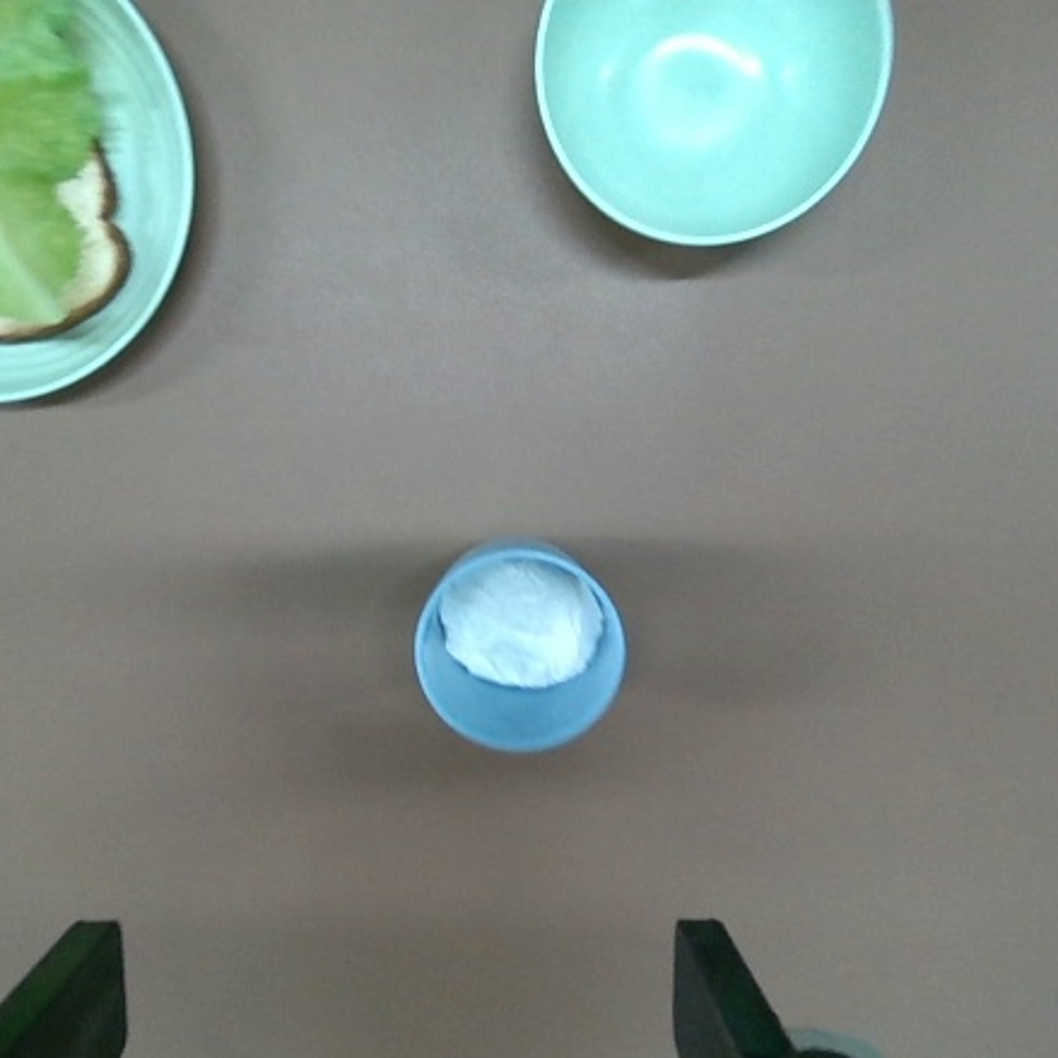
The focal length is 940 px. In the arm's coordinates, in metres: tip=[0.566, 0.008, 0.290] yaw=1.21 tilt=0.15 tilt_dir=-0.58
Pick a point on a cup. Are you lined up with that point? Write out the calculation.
Cup: pixel (488, 712)
Where the gripper would land: (454, 600)
Offset right in the picture ≈ 0.013 m
Offset up in the picture ≈ -0.044 m
Picture right, in the arm's axes = (cos(yaw), sin(yaw)) = (cos(1.21), sin(1.21)) = (0.353, 0.936)
Picture up, in the arm's axes = (-sin(yaw), cos(yaw)) = (-0.936, 0.353)
Move = offset right · picture right + offset up · picture up = 0.013 · (0.353, 0.936) + (-0.044) · (-0.936, 0.353) = (0.046, -0.003) m
New position = tip + move = (0.566, 0.008) + (0.046, -0.003) = (0.612, 0.005) m
Distance to move = √(0.046² + (-0.003)²) = 0.046 m
Lined up (within 0.02 m)? 0.046 ≥ 0.02, so no
